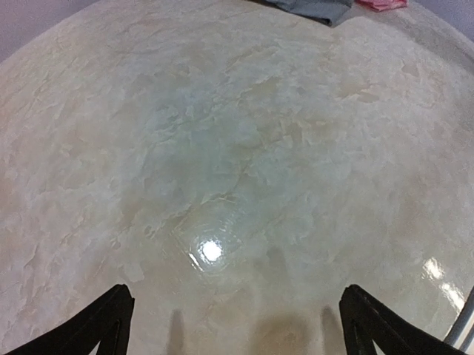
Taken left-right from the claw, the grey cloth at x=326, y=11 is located 13.3 centimetres right.
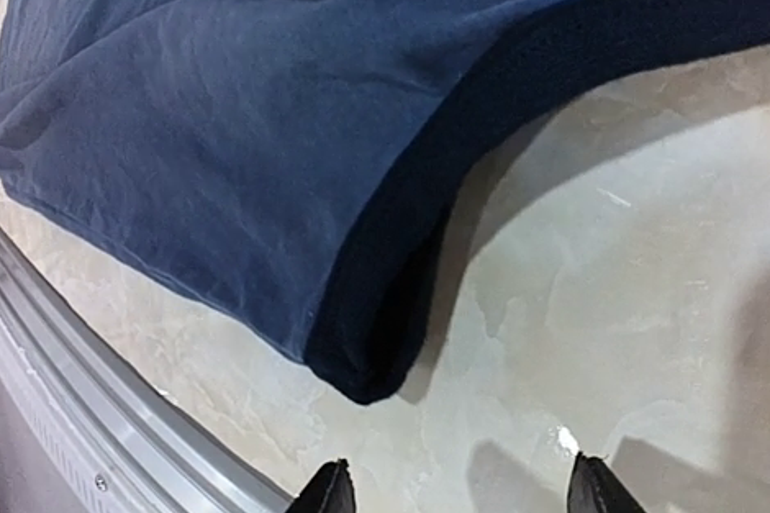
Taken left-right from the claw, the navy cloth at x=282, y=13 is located 4.8 centimetres left.
